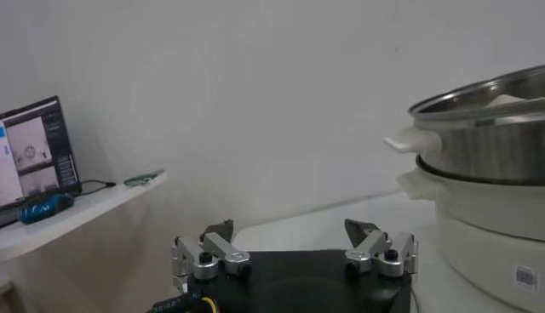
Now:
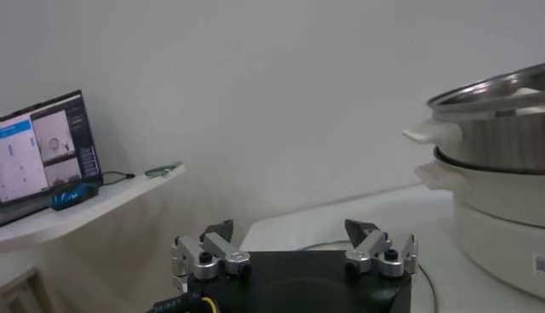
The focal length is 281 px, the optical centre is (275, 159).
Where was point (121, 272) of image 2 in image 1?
[103, 284]
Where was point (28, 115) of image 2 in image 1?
[1, 122]
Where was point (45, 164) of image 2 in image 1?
[20, 173]
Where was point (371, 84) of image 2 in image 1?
[356, 90]
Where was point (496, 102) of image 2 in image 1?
[474, 111]
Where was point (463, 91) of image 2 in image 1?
[444, 98]
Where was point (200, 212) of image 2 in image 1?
[184, 220]
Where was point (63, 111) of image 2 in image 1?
[39, 118]
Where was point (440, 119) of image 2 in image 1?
[421, 127]
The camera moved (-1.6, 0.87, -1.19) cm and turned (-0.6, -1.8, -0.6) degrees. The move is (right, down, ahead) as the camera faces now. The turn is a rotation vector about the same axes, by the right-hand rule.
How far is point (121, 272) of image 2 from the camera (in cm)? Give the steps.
Same point in image 1: (103, 284)
Lens distortion: small
Without the rotation = (103, 284) rotated by (0.6, 1.8, 0.6) degrees = (114, 277)
Parallax in x = 114 − 121 = -7 px, too small to triangulate
Depth by eye ≈ 90.2 cm
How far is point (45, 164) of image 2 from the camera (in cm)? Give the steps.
Same point in image 1: (20, 173)
Lens distortion: small
Without the rotation = (20, 173) rotated by (0.6, 1.8, 0.6) degrees = (36, 167)
Parallax in x = 36 − 45 = -9 px, too small to triangulate
Depth by eye ≈ 76.6 cm
